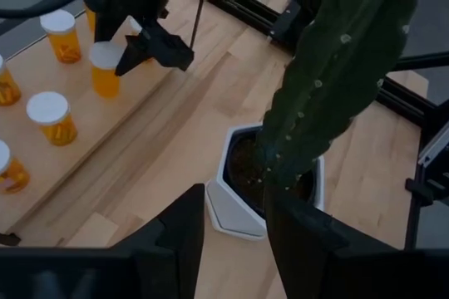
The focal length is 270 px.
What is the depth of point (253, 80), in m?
0.57
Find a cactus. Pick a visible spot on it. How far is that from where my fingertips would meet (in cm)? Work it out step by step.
Where the fingertips would meet: at (238, 198), depth ≈ 11.0 cm
Cactus: at (351, 42), depth ≈ 15.6 cm
Forward = object depth − fingertip depth = 15.6 − 11.0 = 4.6 cm
Right of the fingertips ≈ 7.0 cm
Down from the fingertips ≈ -8.3 cm
Total distance = √(forward² + right² + down²) = √(4.6² + 7.0² + (-8.3)²) = 11.8 cm
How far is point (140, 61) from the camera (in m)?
0.35
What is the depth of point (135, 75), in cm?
45.1
